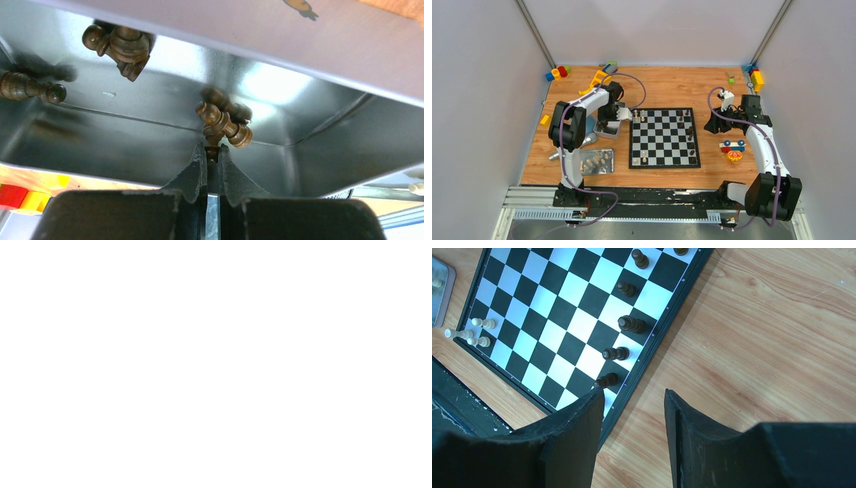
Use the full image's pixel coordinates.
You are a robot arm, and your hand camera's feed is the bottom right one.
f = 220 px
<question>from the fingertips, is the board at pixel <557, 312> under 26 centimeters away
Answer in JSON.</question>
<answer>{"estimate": true}</answer>
